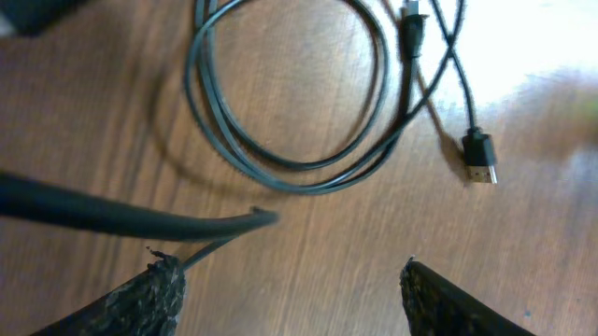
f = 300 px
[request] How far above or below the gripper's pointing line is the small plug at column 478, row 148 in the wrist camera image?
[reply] Up 0.9 cm.
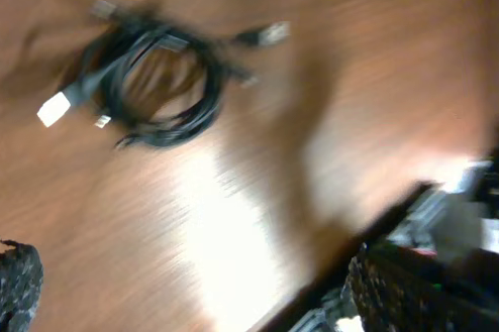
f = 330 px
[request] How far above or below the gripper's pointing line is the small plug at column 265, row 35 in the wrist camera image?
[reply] Up 3.3 cm.
